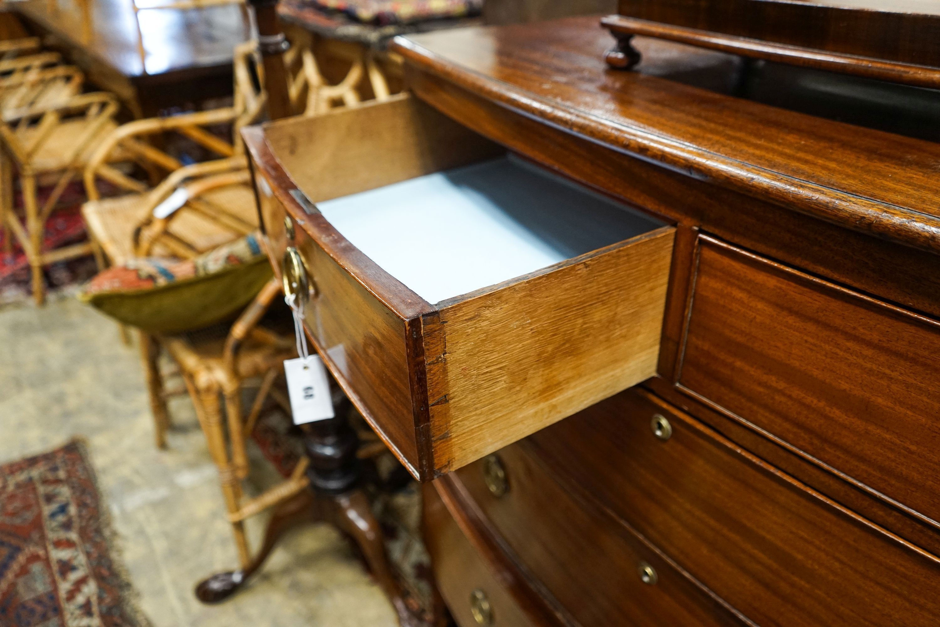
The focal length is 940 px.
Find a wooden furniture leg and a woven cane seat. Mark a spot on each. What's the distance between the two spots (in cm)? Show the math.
Wooden furniture leg: at (224, 465), depth: about 165.6 cm
Woven cane seat: at (181, 227), depth: about 193.4 cm
Gap in the image plane: about 47.5 cm
Depth gap = 193.4 - 165.6 = 27.8 cm
Straight-line distance = sqrt(gap in the image plane^2 + depth gap^2) = sqrt(47.5^2 + 27.8^2) = 55.0 cm
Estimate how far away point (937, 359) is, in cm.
82.6
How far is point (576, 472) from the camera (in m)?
1.146
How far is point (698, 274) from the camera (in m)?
0.952
